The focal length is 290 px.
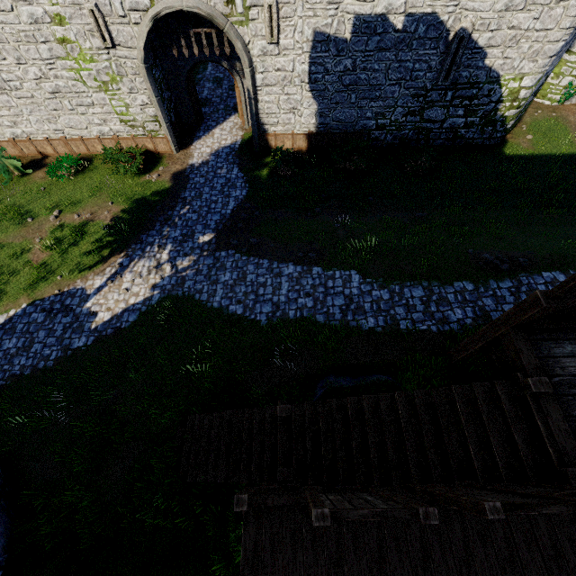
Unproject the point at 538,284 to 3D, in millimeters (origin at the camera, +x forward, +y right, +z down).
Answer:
(9664, 8411, -106)

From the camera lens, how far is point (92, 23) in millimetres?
12289

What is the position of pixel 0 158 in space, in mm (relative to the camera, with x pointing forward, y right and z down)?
(15672, -15647, -7028)

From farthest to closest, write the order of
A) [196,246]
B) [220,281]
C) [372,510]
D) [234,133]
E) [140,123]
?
[234,133]
[140,123]
[196,246]
[220,281]
[372,510]

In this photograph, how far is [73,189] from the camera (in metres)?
16.0

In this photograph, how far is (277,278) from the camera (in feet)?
39.3

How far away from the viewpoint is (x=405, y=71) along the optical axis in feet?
46.2

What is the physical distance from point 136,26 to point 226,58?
15.2 feet

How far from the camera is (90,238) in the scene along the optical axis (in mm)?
14102

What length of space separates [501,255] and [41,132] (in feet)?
78.8

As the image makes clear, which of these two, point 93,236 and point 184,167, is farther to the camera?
point 184,167

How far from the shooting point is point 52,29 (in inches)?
494

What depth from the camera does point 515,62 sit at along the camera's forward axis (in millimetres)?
13828

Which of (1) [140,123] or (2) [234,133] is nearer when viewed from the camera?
(1) [140,123]

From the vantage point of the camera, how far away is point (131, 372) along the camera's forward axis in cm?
1057

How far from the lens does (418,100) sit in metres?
15.2

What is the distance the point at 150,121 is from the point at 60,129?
5.28 m

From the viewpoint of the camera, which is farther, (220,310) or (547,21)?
(547,21)

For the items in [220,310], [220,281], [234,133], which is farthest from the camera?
[234,133]

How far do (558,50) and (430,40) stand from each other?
20.7 ft

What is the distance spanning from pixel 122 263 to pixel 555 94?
2835 centimetres

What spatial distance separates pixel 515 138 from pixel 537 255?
457 inches

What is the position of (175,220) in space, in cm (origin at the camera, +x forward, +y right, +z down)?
(1462, -569, -340)
